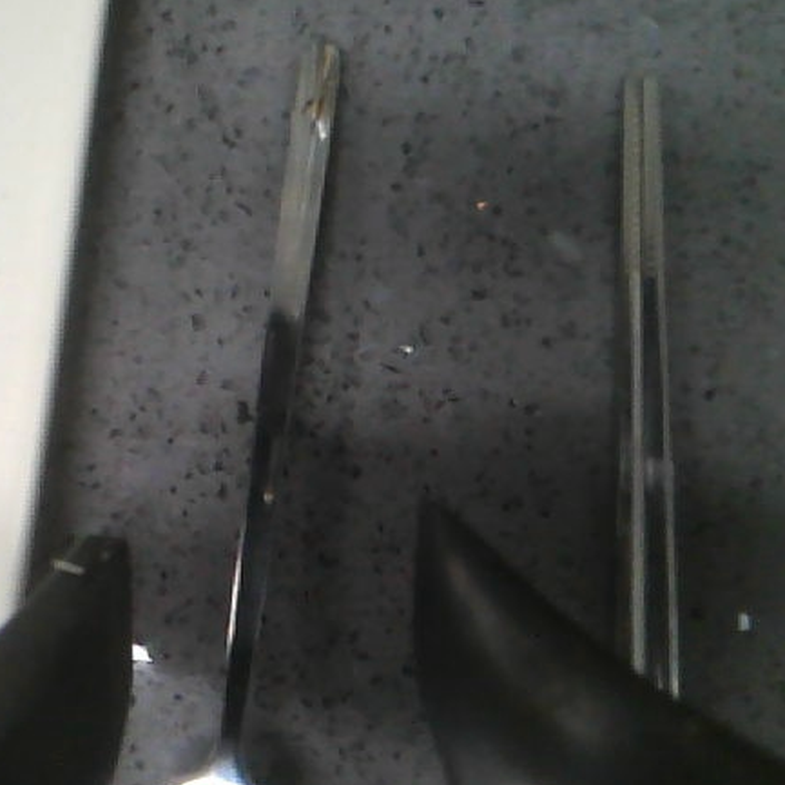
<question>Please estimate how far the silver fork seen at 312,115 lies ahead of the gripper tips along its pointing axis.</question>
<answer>0.09 m.</answer>
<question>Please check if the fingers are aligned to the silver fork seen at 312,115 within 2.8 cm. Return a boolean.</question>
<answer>False</answer>
